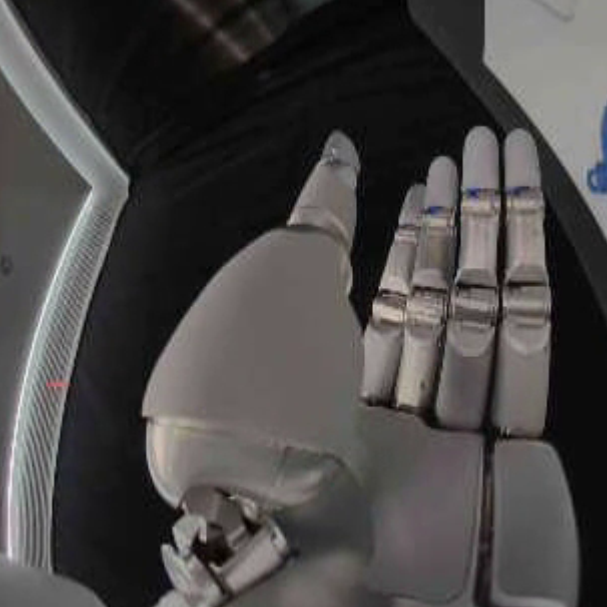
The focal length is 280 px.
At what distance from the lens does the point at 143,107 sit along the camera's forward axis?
128.5 cm

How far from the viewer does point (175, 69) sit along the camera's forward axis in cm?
113.5

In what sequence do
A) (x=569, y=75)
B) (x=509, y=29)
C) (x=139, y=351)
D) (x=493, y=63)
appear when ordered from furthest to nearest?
1. (x=139, y=351)
2. (x=493, y=63)
3. (x=509, y=29)
4. (x=569, y=75)

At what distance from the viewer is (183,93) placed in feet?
4.127

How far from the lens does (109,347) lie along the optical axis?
1.218m

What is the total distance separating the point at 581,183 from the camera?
0.525 ft

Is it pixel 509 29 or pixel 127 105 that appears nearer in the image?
pixel 509 29

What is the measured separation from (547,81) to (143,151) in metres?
2.019

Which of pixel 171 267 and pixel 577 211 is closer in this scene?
pixel 577 211

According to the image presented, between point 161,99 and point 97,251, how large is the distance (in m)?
0.823

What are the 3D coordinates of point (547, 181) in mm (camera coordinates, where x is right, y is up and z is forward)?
(288, 106, 223)

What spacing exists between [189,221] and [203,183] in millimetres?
178

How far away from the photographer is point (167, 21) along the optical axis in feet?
3.017

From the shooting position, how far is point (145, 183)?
60.61 inches

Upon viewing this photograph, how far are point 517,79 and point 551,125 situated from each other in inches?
2.74

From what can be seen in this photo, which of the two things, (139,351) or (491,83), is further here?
(139,351)

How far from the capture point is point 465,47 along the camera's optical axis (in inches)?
11.98

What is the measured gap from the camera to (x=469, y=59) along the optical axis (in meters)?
0.312

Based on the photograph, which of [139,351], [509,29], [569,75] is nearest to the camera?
[569,75]

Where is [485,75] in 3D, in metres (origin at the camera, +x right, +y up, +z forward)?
(0.266, 0.264, 0.280)

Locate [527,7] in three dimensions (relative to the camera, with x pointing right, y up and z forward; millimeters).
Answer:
(206, 216, 131)

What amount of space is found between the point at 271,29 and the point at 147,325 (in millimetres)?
1230

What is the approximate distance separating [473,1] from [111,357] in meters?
1.633
